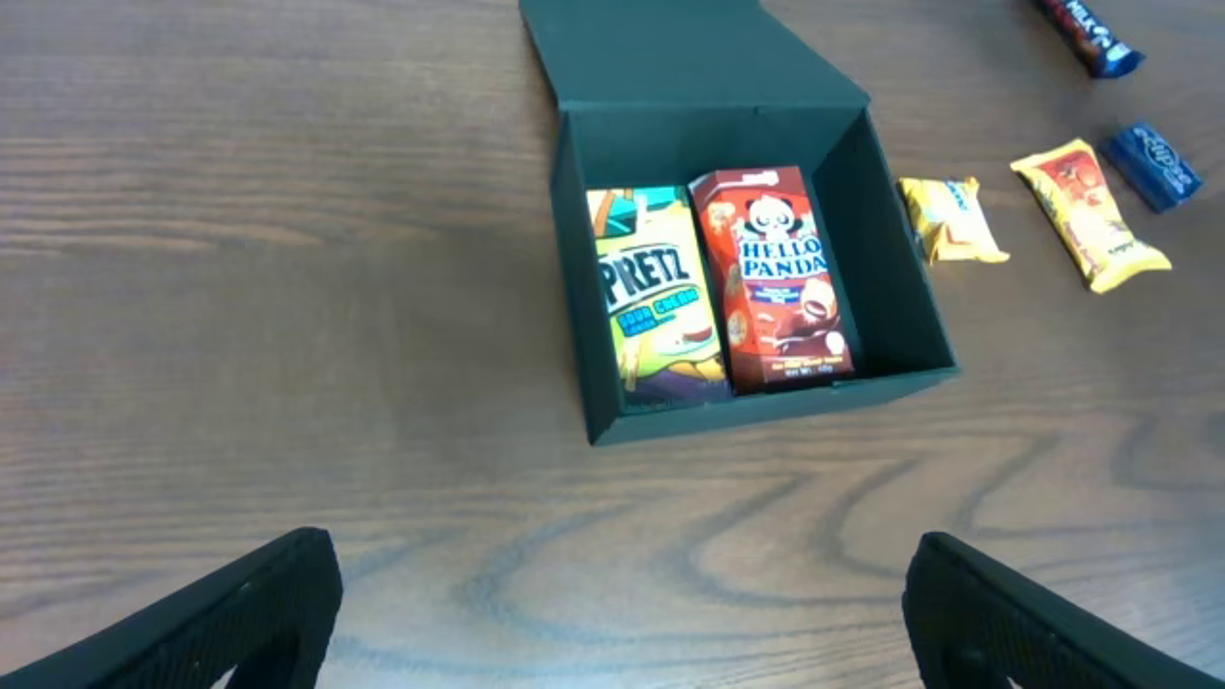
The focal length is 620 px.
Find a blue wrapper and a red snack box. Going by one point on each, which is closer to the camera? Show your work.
Blue wrapper: pixel (1137, 152), depth ≈ 51.6 cm
Red snack box: pixel (789, 347), depth ≈ 36.2 cm
Depths: 36.2 < 51.6
Answer: red snack box
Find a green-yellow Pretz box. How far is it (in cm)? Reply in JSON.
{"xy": [653, 278], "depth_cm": 37.7}
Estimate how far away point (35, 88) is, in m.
0.379
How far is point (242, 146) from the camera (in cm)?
39.1
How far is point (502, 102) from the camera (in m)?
0.439
